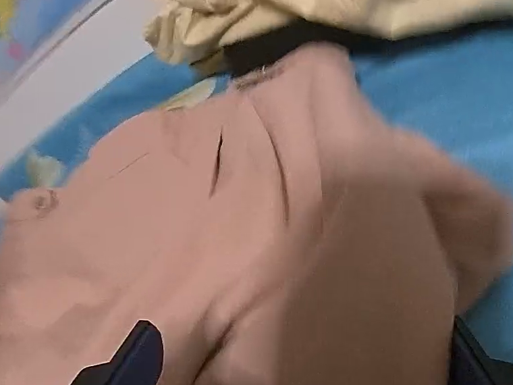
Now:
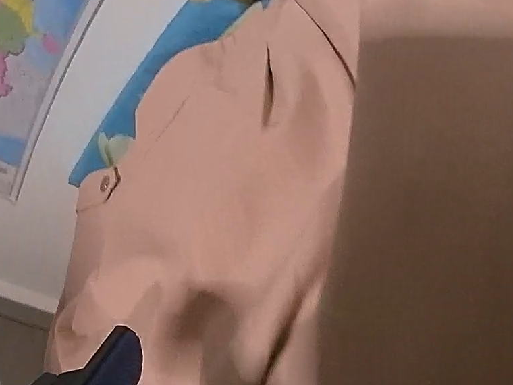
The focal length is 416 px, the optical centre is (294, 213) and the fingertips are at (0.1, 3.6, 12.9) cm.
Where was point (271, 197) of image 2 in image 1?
[204, 256]
